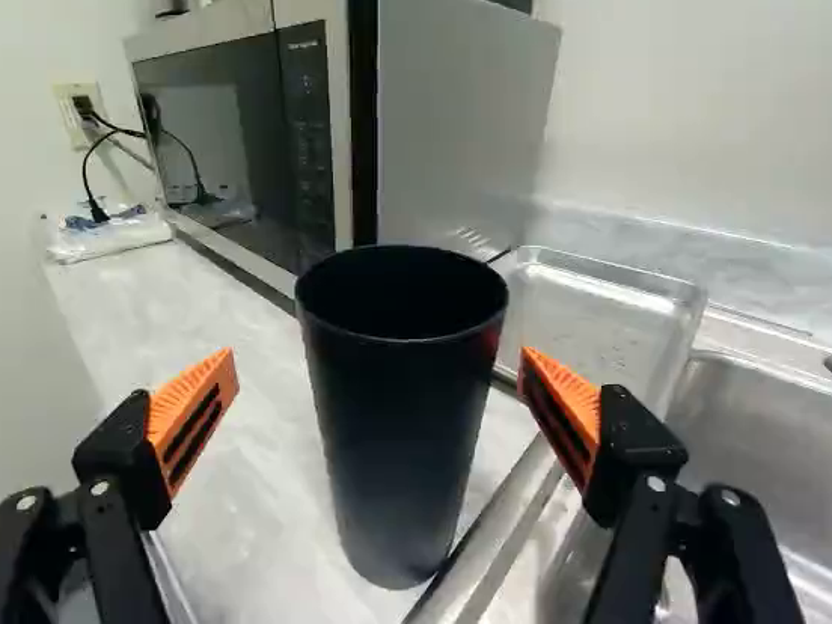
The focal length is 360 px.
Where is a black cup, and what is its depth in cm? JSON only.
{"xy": [398, 421], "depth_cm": 13.0}
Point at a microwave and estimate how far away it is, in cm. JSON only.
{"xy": [466, 98], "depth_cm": 35.4}
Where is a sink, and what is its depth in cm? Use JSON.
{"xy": [767, 460], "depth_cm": 36.0}
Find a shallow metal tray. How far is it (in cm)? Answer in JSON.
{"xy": [609, 315], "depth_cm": 45.0}
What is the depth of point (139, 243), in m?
0.64
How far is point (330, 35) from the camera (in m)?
0.25
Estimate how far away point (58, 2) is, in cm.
58.5
